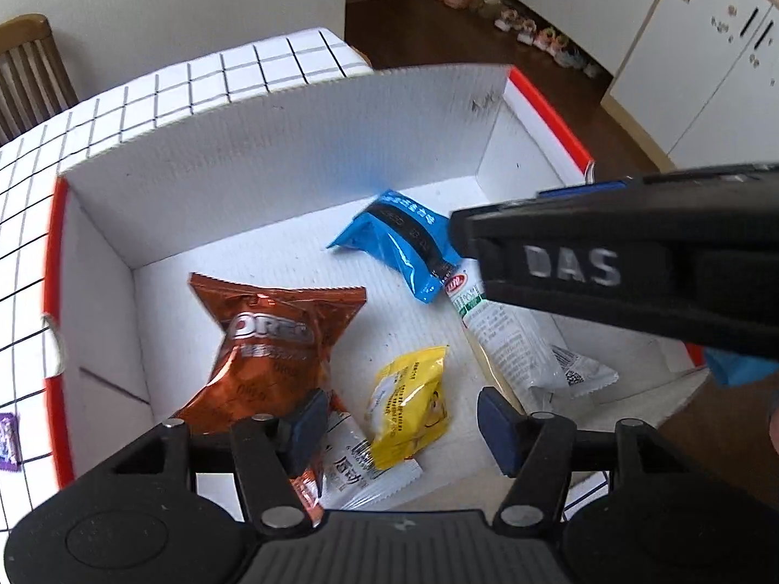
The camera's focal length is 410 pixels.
If this photo were flipped top to bottom, would the yellow pack located at (406, 414) appear to the left or right of the white pack located at (523, 343)?
=> left
Which direction, right or left, would the yellow pack located at (406, 414) need to go to end up on the other side of the white pack located at (523, 343) as seen by the camera?
=> right
